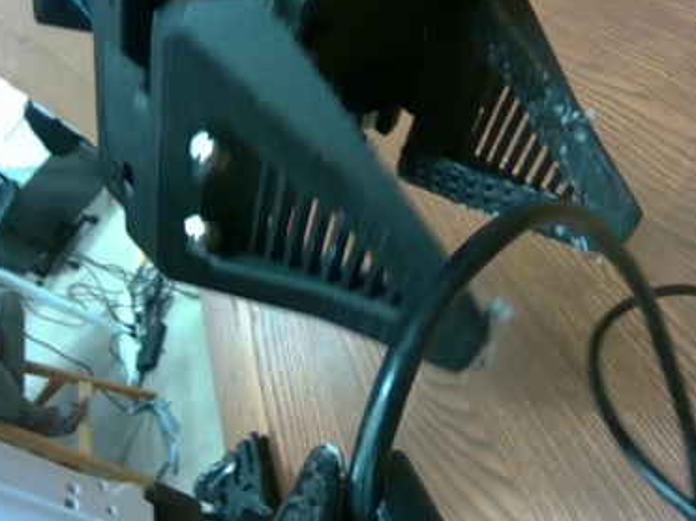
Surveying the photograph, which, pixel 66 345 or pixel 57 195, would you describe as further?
pixel 57 195

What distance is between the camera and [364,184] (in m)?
0.106

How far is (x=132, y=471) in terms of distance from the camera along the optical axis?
2066 mm

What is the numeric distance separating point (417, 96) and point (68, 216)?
4172mm

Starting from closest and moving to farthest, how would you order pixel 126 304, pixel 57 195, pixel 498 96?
1. pixel 498 96
2. pixel 126 304
3. pixel 57 195

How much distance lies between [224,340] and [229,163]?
2.192 ft

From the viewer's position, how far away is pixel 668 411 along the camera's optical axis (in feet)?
1.262

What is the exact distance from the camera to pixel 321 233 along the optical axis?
0.403 feet

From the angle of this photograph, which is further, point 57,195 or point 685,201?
point 57,195

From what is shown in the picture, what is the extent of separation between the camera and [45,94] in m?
0.748

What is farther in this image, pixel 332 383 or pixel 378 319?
pixel 332 383

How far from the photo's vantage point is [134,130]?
0.435ft

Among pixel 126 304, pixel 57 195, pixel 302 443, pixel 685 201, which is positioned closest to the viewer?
pixel 685 201

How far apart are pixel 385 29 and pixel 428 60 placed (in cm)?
2.6

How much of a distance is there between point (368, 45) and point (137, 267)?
313.2 centimetres

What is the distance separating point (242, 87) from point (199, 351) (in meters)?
2.362

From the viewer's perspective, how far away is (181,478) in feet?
6.712

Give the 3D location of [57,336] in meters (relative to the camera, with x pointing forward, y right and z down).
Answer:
(3.315, -1.553, 0.406)

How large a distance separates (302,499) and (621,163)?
0.503 metres

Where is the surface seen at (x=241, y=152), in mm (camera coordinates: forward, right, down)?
(120, -21, -21)

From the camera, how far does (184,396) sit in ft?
7.526

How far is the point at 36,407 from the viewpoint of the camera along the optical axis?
6.629 ft

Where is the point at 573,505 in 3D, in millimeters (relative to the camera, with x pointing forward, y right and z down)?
(395, 149, 161)
